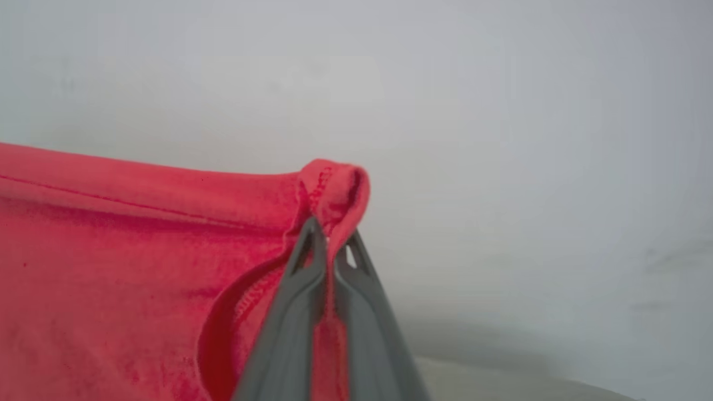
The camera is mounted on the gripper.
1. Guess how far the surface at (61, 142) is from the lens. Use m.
0.390 m.
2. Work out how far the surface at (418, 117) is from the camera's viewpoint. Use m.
0.334 m.
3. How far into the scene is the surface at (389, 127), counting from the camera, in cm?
34.2 cm.
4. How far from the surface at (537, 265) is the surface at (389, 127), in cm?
26.4 cm.
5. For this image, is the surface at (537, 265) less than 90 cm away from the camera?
Yes.
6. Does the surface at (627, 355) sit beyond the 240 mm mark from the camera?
Yes.
